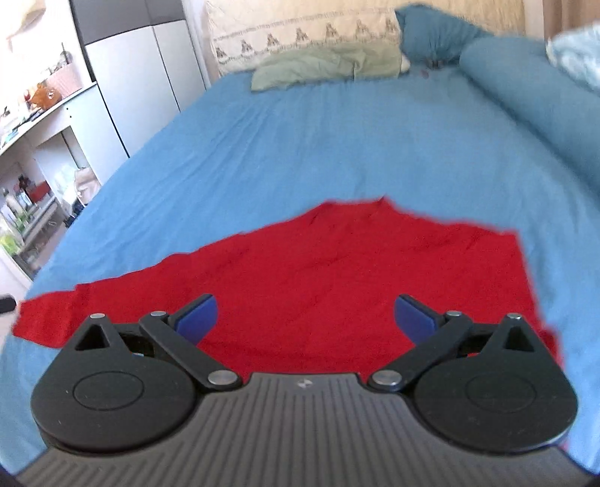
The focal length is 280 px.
(1) Camera distance of the spot at pixel (370, 88) (cm)?
Solution: Looks like 88.6 centimeters.
(2) How much extra depth does the spot at pixel (334, 90) have over the spot at pixel (112, 347) (cm)?
Solution: 84.3 centimeters.
(3) How far is the spot at pixel (469, 351) from me, looking through this camera (cm)?
Solution: Looks like 7.8 centimeters.
